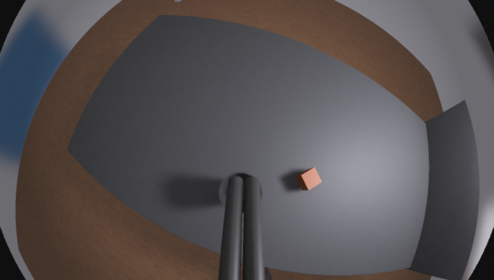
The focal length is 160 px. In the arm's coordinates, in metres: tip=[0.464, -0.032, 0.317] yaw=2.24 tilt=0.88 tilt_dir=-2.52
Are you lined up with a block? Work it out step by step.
Block: pixel (308, 179)
Going straight down, the gripper lands at: (238, 187)
Gap right in the image ≈ 0.153 m
Gap up in the image ≈ 0.015 m
Image right, in the arm's axes = (cos(yaw), sin(yaw)) = (cos(2.24), sin(2.24)) = (-0.620, 0.784)
Image up, in the arm's axes = (-sin(yaw), cos(yaw)) = (-0.784, -0.620)
Move = gap right · image right + gap up · image up = 0.153 · (-0.620, 0.784) + 0.015 · (-0.784, -0.620) = (-0.107, 0.111) m
Target = tip + move = (0.464, -0.032) + (-0.107, 0.111) = (0.357, 0.079) m
Length of the move = √((-0.107)² + 0.111²) = 0.154 m
Lined up (within 0.02 m)? 0.154 ≥ 0.02, so no
